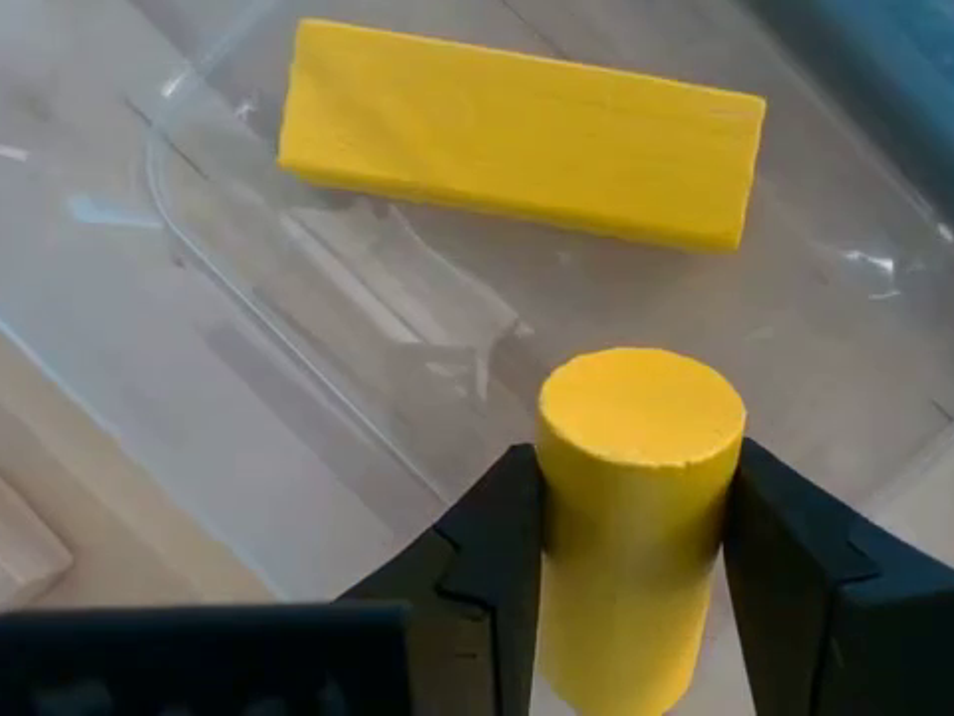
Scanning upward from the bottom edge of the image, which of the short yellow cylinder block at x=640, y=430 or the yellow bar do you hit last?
the yellow bar

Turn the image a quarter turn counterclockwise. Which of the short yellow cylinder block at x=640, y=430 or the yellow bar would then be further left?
the yellow bar

